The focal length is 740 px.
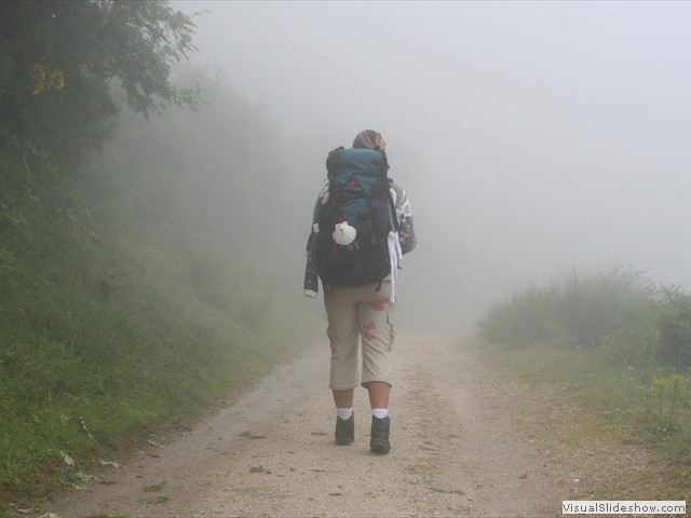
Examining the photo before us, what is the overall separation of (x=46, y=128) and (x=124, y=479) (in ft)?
20.5

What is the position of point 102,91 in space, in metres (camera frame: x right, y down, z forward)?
(-3.43, -2.36, 10.47)

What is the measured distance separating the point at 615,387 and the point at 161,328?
4.98 m

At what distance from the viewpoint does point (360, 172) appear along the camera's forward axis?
4961 millimetres

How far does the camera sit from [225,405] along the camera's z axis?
725cm

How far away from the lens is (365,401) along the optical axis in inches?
282

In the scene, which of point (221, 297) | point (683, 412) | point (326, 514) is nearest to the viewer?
point (326, 514)

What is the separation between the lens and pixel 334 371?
204 inches

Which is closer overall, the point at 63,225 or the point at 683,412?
the point at 683,412

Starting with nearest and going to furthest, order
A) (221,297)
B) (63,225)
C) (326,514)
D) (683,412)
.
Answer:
(326,514) < (683,412) < (63,225) < (221,297)

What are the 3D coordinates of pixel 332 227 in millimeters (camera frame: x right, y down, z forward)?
(-89, -211, 4922)

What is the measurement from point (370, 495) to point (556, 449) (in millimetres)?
1932

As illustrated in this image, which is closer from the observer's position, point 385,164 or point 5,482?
point 5,482

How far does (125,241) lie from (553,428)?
1109cm

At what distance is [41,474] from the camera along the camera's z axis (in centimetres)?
407

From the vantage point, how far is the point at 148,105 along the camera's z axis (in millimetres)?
11477

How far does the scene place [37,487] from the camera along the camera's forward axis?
3.90 m

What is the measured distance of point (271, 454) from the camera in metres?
4.91

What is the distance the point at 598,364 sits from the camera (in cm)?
916

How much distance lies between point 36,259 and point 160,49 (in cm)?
498

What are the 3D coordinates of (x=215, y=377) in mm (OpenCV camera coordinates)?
(-1441, 1309, 8234)

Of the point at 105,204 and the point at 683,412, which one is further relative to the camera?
the point at 105,204

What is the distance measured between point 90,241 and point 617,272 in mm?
9203
